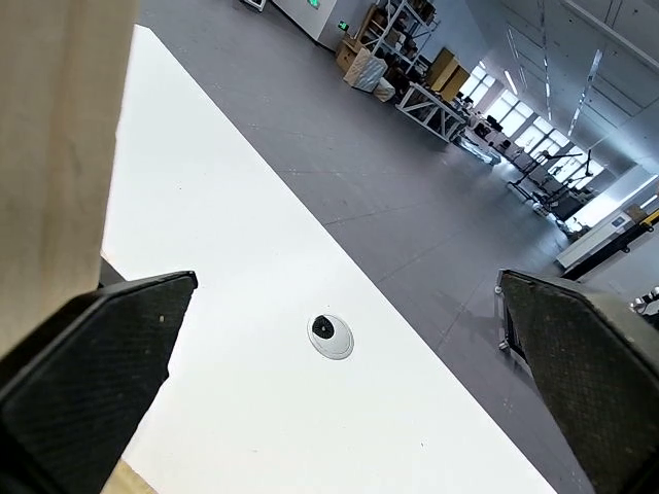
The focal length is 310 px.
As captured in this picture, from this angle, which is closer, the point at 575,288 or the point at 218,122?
the point at 575,288

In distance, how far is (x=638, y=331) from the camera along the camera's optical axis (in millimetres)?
57

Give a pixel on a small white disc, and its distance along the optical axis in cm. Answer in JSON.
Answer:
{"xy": [331, 337], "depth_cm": 34.5}

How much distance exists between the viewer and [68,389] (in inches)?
2.02

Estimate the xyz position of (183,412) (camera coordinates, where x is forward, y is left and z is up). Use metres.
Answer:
(0.221, 0.110, -0.105)

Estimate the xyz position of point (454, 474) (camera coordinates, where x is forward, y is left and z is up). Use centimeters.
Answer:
(31.2, -11.4, -21.2)

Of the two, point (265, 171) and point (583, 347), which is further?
point (265, 171)

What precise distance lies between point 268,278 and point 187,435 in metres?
0.17

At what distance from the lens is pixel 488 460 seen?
0.35 metres

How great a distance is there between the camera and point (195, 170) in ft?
1.35

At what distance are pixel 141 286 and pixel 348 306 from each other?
33.4cm

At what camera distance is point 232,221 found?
38.5 centimetres

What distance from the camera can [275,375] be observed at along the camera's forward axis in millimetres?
279

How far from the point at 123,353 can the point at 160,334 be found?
0.52 inches

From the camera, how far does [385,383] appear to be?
34.5 cm

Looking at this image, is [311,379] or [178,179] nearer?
[311,379]

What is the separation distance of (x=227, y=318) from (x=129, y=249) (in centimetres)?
10.7

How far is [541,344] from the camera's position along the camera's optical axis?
7.7 centimetres
